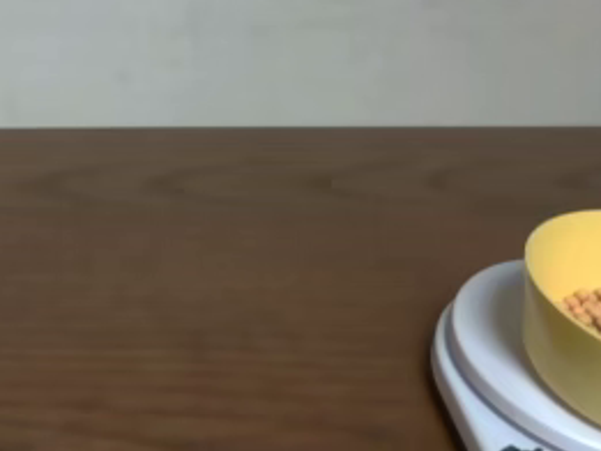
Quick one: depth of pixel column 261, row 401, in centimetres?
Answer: Approximately 34.6 centimetres
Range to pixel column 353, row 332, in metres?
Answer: Approximately 0.400 metres
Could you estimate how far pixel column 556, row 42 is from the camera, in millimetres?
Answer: Approximately 662 millimetres
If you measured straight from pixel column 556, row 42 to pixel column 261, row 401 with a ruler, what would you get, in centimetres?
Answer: Approximately 45.4 centimetres
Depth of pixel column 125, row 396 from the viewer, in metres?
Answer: Approximately 0.334 metres
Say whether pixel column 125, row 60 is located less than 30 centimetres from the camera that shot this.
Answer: No
